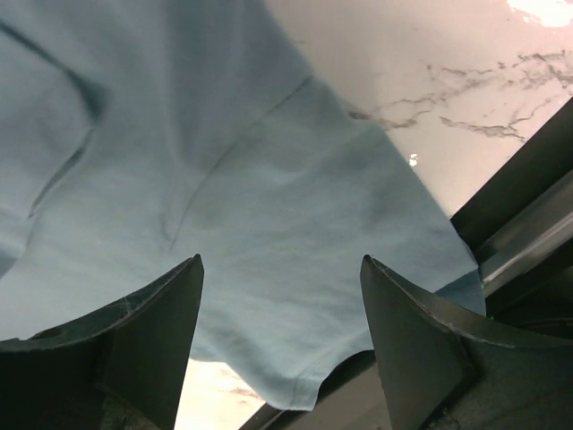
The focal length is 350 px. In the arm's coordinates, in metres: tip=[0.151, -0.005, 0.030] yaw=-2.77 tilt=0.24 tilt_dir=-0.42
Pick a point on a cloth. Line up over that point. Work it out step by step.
Cloth: at (190, 138)
Where the gripper would land: (289, 228)
Offset right in the image ~ -0.041 m
Offset up in the image ~ 0.045 m
Image right, in the arm's axes = (cos(yaw), sin(yaw)) = (cos(-2.77), sin(-2.77)) = (-0.932, -0.363)
Image up, in the arm's axes = (-sin(yaw), cos(yaw)) = (0.363, -0.932)
Move = offset right * image right + offset up * image up = -0.041 * (-0.932, -0.363) + 0.045 * (0.363, -0.932) = (0.055, -0.027) m
New position = tip + move = (0.151, -0.005) + (0.055, -0.027) = (0.206, -0.032) m
Length of the move = sqrt(0.055**2 + (-0.027)**2) = 0.061 m
Lined up before the move (within 0.02 m)? 0.061 >= 0.02, so no
